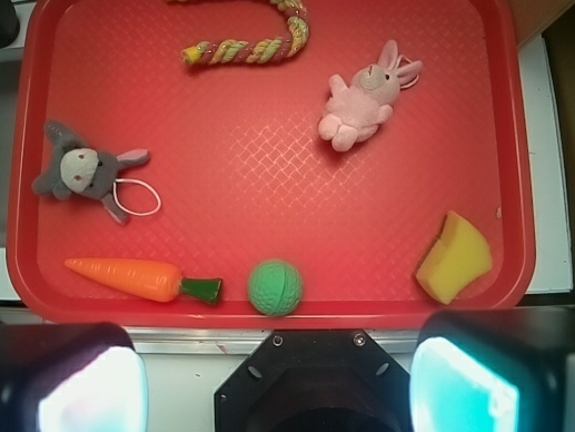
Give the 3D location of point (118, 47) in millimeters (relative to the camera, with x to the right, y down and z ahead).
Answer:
(-142, -142, 294)

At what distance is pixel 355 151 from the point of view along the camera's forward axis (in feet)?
0.964

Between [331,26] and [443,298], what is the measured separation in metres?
0.230

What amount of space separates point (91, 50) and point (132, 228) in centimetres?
15.7

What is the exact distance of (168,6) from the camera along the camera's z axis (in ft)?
0.978

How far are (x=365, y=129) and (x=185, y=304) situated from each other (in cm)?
18.5

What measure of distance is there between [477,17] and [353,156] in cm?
16.6

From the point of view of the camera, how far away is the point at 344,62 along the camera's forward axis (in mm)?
299

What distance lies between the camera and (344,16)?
0.993 feet

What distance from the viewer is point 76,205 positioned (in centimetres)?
28.2

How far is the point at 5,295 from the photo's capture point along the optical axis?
276 mm

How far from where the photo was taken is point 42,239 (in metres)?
0.278

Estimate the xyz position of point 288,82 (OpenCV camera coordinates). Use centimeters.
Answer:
(0.1, -10.8, 29.6)

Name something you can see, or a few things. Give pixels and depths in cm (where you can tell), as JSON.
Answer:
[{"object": "striped rope cane", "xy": [297, 23]}, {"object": "pale green ball", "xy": [275, 286], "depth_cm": 24.5}, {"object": "pink bunny", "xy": [364, 106], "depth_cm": 26.3}, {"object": "toy carrot", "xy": [134, 277], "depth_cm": 26.5}, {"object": "green sponge", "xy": [455, 259], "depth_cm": 25.6}, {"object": "grey plush animal", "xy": [82, 173], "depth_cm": 26.0}]

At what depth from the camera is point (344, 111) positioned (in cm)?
26.4
